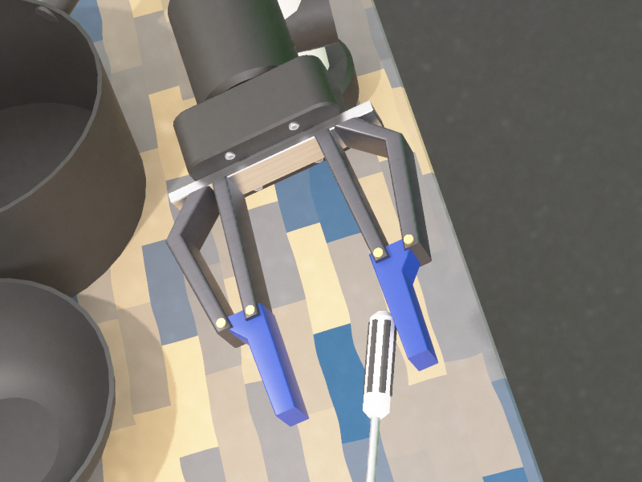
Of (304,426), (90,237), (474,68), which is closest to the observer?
(304,426)

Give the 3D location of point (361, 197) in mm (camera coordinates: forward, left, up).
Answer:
(635, -19, 20)

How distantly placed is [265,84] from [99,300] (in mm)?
329

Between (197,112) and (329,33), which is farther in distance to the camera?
(329,33)

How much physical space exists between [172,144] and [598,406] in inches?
28.42

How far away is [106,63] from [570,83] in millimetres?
886

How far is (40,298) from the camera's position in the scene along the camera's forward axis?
88.2 centimetres

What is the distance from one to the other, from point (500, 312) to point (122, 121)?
78.6 centimetres

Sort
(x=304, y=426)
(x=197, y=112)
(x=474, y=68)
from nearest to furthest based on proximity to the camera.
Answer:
(x=197, y=112), (x=304, y=426), (x=474, y=68)

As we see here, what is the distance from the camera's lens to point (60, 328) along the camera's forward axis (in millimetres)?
888

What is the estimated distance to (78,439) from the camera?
87.4cm

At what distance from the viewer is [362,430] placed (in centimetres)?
85.1

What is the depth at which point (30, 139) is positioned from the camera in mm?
1028

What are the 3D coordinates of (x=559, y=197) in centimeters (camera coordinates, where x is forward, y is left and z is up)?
(170.1, -29.5, 5.4)

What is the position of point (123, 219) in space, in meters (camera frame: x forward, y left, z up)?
(0.947, 0.136, 0.015)

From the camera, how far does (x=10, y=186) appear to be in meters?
1.005

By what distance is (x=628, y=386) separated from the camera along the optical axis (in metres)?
1.543

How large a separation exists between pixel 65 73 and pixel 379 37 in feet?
0.767

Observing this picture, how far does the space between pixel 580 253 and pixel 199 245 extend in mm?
1043

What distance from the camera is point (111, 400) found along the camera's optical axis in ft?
2.687

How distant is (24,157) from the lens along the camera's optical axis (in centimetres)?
101.9

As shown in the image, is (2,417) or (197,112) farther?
(2,417)
